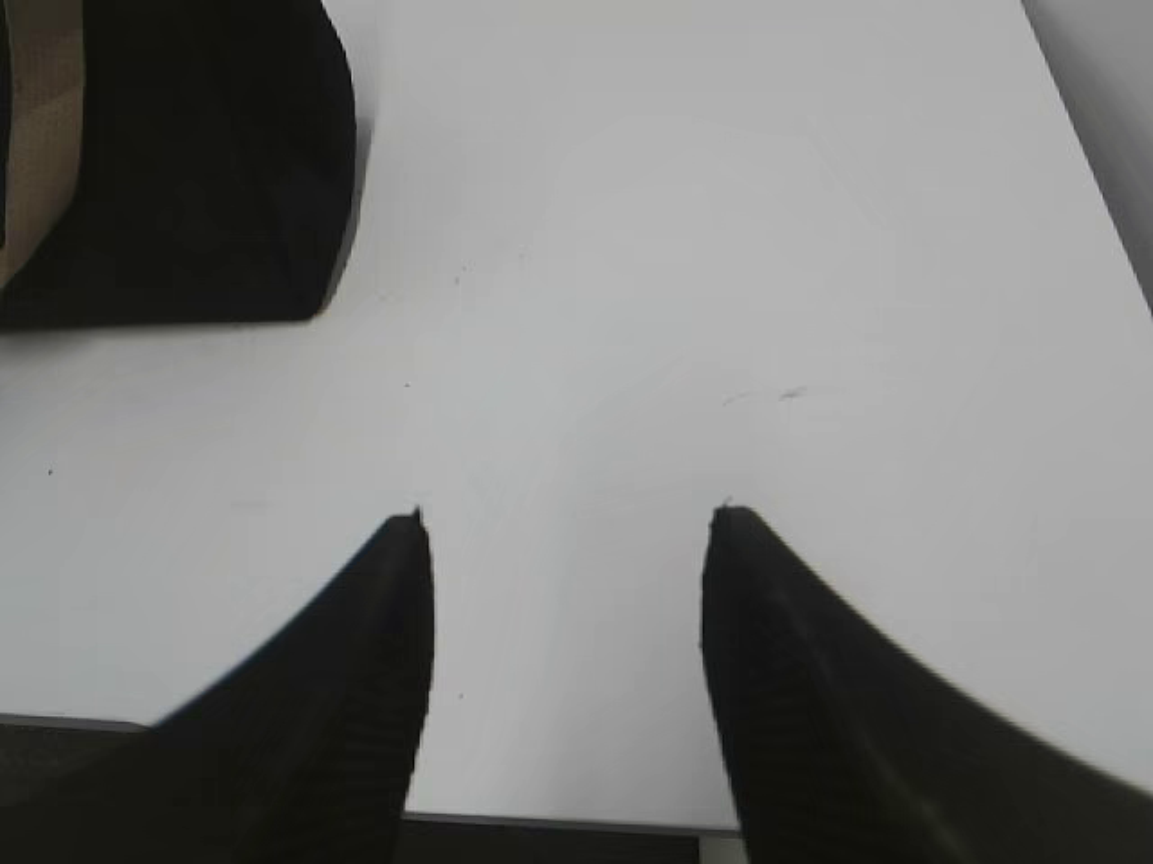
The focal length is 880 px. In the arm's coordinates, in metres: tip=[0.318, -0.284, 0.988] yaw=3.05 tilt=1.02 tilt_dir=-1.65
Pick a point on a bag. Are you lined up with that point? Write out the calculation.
Bag: pixel (200, 162)
Going straight down, the gripper lands at: (574, 827)
Error right in the picture: about -0.137 m
Error up in the picture: about 0.216 m
Picture right, in the arm's axes = (cos(yaw), sin(yaw)) = (cos(3.05), sin(3.05)) = (-0.996, 0.091)
Picture up, in the arm's axes = (-sin(yaw), cos(yaw)) = (-0.091, -0.996)
Move = error right * picture right + error up * picture up = -0.137 * (-0.996, 0.091) + 0.216 * (-0.091, -0.996) = (0.117, -0.228) m
Goal = tip + move = (0.318, -0.284) + (0.117, -0.228) = (0.435, -0.512) m
Distance to move = sqrt(0.117^2 + (-0.228)^2) = 0.256 m
Lined up (within 0.02 m)? 0.256 >= 0.02, so no
